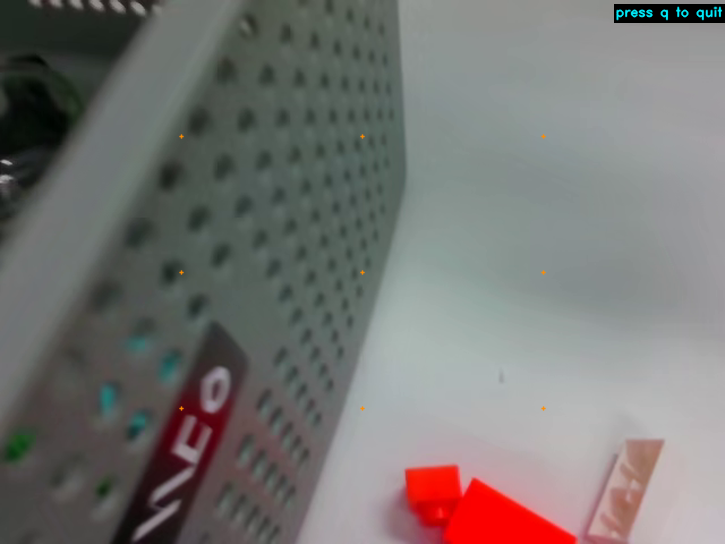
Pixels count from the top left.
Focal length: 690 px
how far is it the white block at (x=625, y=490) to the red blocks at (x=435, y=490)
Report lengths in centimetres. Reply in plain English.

Close to 5.7 centimetres.

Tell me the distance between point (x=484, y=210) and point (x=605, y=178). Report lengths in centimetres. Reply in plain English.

approx 4.7 centimetres

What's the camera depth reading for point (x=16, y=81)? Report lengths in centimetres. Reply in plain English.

Roughly 26.0 centimetres.

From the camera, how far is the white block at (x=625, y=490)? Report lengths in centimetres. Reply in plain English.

I'd say 20.5 centimetres.

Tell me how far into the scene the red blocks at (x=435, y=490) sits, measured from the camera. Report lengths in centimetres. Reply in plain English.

Roughly 19.8 centimetres from the viewpoint.

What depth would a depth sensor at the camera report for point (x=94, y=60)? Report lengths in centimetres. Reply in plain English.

Depth: 31.4 centimetres.

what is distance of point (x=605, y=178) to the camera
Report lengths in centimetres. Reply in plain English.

Close to 26.0 centimetres.

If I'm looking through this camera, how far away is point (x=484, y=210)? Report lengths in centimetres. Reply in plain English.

Close to 26.0 centimetres.

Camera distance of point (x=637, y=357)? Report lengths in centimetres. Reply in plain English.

Point (x=637, y=357) sits about 22.5 centimetres away.

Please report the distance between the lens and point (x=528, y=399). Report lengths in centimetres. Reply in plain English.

Looks like 22.2 centimetres.

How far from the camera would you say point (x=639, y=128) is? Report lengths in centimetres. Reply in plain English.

Roughly 27.0 centimetres from the viewpoint.

